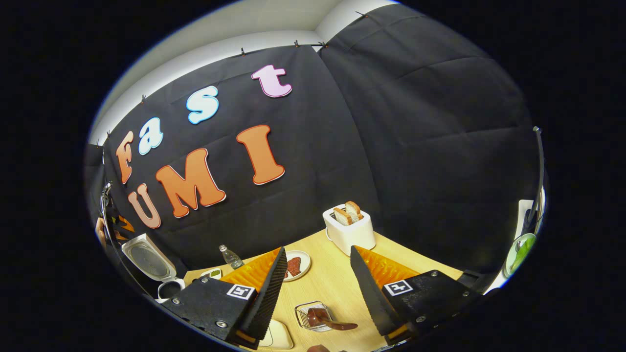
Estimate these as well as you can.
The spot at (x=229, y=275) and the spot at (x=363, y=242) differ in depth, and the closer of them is the spot at (x=229, y=275).
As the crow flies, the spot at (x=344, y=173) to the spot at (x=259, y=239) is 63.2 cm.
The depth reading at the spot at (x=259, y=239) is 74.8 cm.
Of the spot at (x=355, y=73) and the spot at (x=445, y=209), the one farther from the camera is the spot at (x=355, y=73).
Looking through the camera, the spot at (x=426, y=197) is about 61.9 cm away.
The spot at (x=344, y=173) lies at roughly 87.6 cm from the camera.
